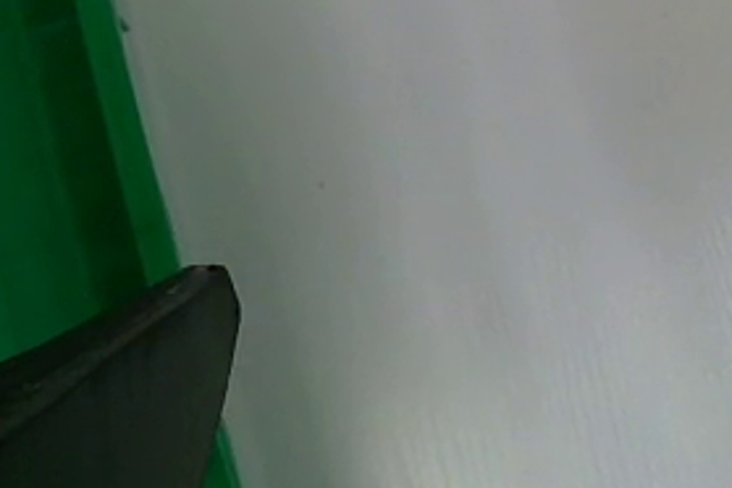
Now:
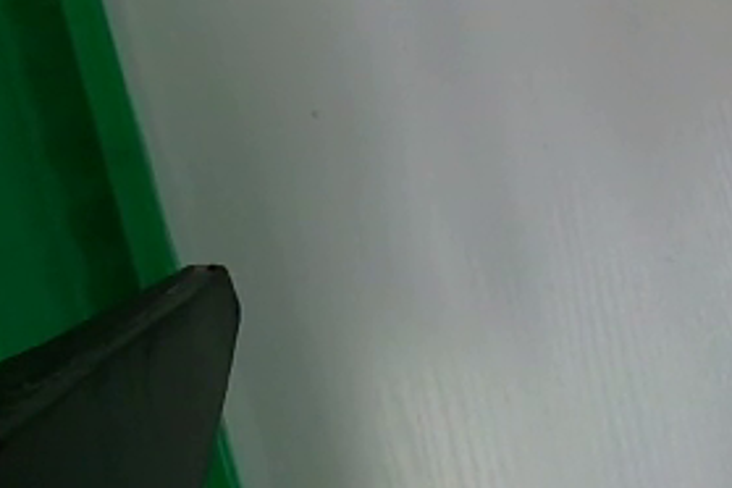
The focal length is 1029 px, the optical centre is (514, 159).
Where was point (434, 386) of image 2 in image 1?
[432, 438]
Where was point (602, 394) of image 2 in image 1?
[590, 445]
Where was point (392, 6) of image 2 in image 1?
[392, 85]
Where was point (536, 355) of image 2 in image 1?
[527, 408]
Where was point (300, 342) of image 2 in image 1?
[307, 396]
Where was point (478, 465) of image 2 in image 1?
out of view
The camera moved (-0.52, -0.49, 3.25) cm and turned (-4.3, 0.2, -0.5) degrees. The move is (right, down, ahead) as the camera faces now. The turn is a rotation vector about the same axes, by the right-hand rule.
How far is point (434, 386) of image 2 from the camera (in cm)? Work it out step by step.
Match in image 1: (432, 438)
Lens distortion: small
Without the rotation = (432, 438) rotated by (4.3, -0.2, 0.5) degrees = (428, 356)
Shift in y = 356 - 386 = -30 px
Pixels from centre = 356 - 159 = 197 px
Depth = (focal length · move down - pixels from centre · move ahead) / shift = (1029 · (-0.49) - 197 · 3.25) / (-30) = (-504.21 - 640.25) / (-30) = -1144.46 / (-30) = 38.1 cm
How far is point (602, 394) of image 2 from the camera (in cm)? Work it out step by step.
Match in image 1: (590, 445)
Lens distortion: small
Without the rotation = (590, 445) rotated by (4.3, -0.2, 0.5) degrees = (583, 364)
Shift in y = 364 - 394 = -30 px
Pixels from centre = 364 - 159 = 205 px
Depth = (focal length · move down - pixels from centre · move ahead) / shift = (1029 · (-0.49) - 205 · 3.25) / (-30) = (-504.21 - 666.25) / (-30) = -1170.46 / (-30) = 39.0 cm
